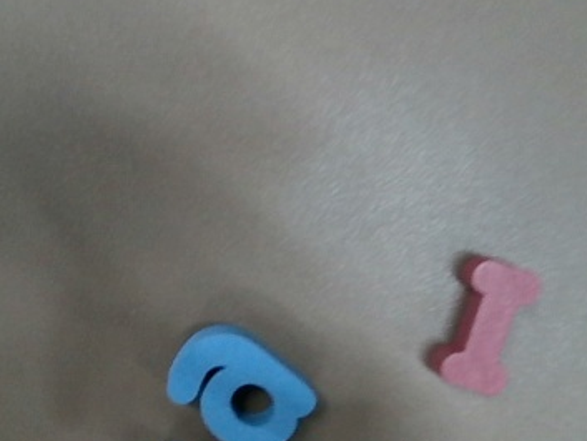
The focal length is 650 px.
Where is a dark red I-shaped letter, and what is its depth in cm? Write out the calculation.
Position in the image: (488, 325)
Edge pixels: (459, 388), (505, 261)
Apparent size = √((505 − 459)² + (388 − 261)²) = 135 px
Actual size ≈ 3.3 cm
Depth = focal length × actual size / apparent size = 650 × 3.3 / 135 = 15.9 cm
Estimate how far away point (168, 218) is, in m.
0.158
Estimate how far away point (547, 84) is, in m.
0.159
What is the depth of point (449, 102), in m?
0.158
